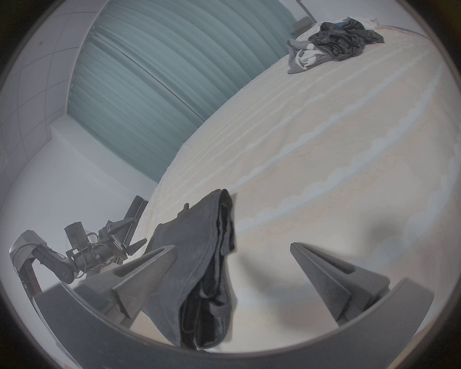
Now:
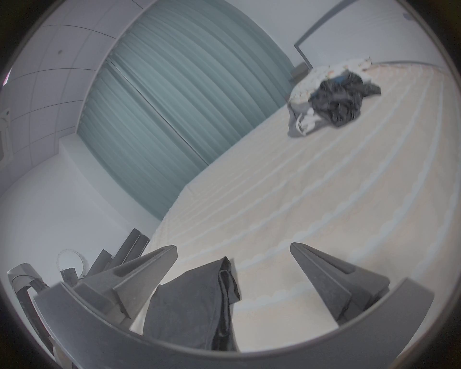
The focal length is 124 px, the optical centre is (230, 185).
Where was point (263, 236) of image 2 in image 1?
[262, 149]
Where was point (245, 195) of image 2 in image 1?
[242, 126]
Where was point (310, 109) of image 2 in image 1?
[310, 45]
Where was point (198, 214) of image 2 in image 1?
[194, 158]
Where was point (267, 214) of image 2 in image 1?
[265, 131]
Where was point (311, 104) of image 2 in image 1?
[311, 41]
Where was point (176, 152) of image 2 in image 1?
[171, 112]
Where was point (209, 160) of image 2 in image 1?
[207, 117]
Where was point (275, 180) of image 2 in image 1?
[274, 105]
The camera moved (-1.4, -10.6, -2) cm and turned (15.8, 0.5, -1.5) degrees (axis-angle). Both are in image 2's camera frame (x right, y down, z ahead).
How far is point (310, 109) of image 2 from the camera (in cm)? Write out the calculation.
Match in image 1: (310, 45)
Lens distortion: too large to triangulate
Depth ≈ 34.1 cm
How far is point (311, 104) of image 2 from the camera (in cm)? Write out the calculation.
Match in image 1: (311, 41)
Lens distortion: too large to triangulate
Depth ≈ 34.8 cm
